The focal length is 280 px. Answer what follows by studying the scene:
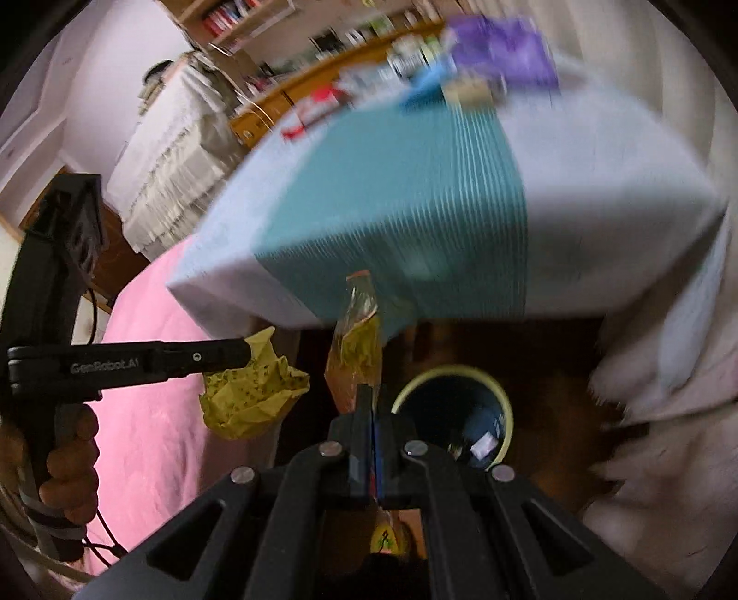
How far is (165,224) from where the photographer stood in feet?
4.722

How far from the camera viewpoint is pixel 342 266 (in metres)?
0.215

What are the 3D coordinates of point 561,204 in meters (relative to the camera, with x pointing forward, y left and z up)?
(0.124, -0.109, 0.064)

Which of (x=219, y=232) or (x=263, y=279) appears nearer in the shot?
(x=263, y=279)

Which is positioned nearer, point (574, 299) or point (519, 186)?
point (519, 186)

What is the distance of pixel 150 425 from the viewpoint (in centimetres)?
45.6

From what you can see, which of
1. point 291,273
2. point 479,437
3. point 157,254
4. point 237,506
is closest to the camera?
point 237,506

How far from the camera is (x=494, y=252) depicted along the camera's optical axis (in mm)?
166

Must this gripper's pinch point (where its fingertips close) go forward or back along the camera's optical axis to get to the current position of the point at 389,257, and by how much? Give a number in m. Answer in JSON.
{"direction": "forward", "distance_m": 0.066}

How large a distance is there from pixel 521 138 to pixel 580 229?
0.082 metres

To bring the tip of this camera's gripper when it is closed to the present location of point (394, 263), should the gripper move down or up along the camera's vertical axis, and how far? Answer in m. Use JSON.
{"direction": "up", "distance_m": 0.075}

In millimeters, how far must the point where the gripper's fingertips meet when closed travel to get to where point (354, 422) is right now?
35

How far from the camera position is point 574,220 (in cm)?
12.6

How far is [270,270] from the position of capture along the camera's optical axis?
0.243 meters

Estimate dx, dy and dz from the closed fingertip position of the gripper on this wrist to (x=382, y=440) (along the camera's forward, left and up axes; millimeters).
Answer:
(-42, -3, -4)

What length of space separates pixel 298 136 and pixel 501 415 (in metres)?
0.611

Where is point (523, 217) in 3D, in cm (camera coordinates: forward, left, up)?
(13.7, -8.8, 5.7)

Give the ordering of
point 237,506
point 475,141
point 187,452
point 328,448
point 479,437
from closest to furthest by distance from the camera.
point 237,506, point 328,448, point 475,141, point 187,452, point 479,437

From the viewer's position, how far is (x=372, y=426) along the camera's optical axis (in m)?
0.096

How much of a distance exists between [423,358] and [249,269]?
63.7 cm

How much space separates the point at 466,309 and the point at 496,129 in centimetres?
15.5

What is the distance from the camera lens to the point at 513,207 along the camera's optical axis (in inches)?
5.40

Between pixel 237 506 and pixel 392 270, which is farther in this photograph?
pixel 392 270

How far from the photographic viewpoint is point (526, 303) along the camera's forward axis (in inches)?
8.08

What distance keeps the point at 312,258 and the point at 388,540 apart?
2.295 ft

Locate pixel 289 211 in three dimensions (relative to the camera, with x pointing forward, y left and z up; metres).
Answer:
(0.242, 0.074, 0.098)

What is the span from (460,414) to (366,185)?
634 millimetres
